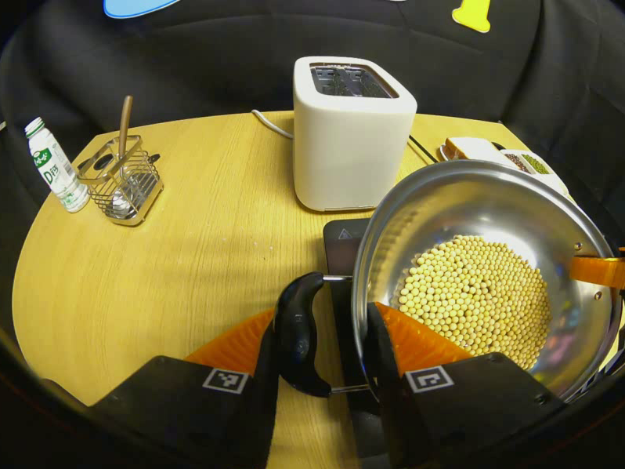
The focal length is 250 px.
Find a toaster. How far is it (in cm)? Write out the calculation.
Pixel: (352, 136)
Endpoints: (293, 134), (410, 134)
Apparent span = 410 - 293 = 117 px
Physical span ~ 11.9 cm
Depth = focal length * physical span / apparent span = 250 * 11.9 / 117 = 25.4 cm
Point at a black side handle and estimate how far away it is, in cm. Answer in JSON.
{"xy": [299, 332], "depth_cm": 10.5}
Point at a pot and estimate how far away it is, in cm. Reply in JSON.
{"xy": [484, 289], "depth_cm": 18.7}
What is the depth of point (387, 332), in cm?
10.1
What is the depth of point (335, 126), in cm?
22.5
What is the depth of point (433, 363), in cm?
7.2
